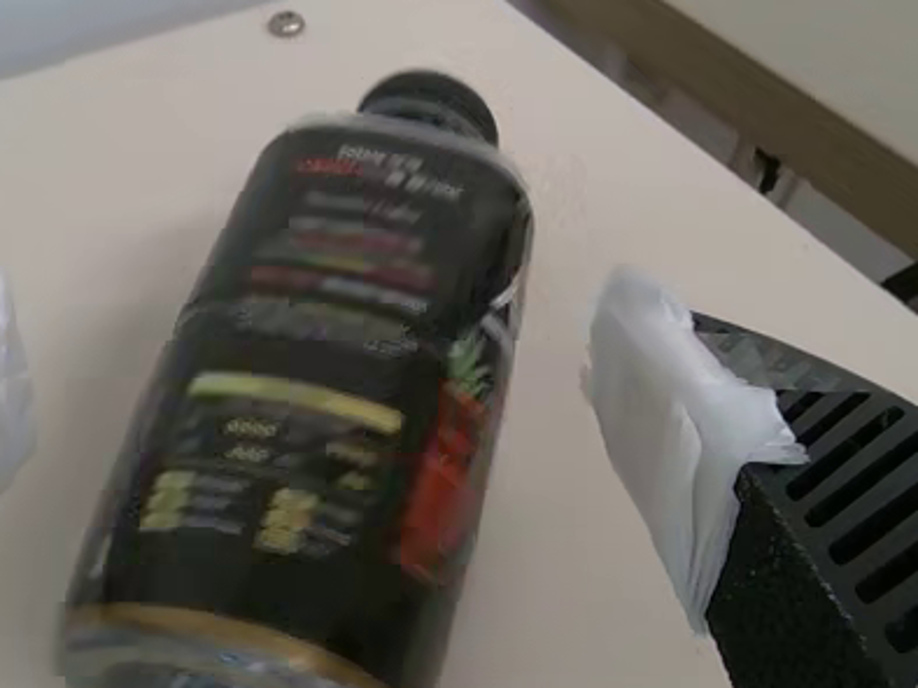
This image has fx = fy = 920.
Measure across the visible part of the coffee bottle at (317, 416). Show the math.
Real size: about 6.1 cm
Edge pixels: (157, 369), (490, 467)
Apparent size = sqrt((490 - 157)^2 + (467 - 369)^2) = 347 px
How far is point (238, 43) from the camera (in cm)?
32.9
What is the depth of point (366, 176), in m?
0.179
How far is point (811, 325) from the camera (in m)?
0.247
